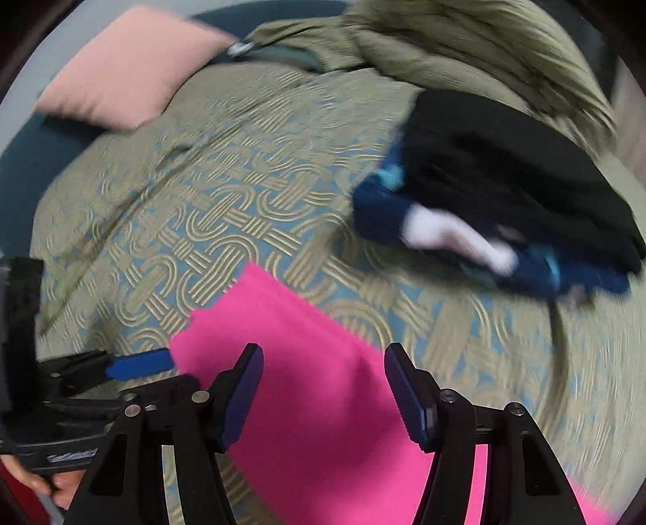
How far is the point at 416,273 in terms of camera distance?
184 millimetres

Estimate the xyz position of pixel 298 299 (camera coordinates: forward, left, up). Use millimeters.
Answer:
(179, 18, -13)

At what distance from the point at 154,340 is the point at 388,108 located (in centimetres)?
44.7

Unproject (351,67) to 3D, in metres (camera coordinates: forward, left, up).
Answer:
(0.452, -0.067, 0.531)

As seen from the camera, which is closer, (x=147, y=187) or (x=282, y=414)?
(x=282, y=414)

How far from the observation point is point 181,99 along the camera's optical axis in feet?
1.08

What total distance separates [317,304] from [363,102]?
1.218ft

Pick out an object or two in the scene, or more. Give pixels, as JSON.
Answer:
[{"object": "pale pink pillow", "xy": [129, 69]}, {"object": "olive quilt", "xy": [464, 49]}]

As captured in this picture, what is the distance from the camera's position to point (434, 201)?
127 millimetres

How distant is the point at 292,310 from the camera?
17.4 centimetres

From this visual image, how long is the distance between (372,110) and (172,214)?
13.10 inches

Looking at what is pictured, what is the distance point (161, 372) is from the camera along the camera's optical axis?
0.15 meters

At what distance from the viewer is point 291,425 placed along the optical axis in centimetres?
13.4

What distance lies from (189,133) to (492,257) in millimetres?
414

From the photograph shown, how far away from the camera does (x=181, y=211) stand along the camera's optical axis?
0.25 meters

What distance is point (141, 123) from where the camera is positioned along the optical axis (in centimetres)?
30.7

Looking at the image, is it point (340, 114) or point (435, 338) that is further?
point (340, 114)
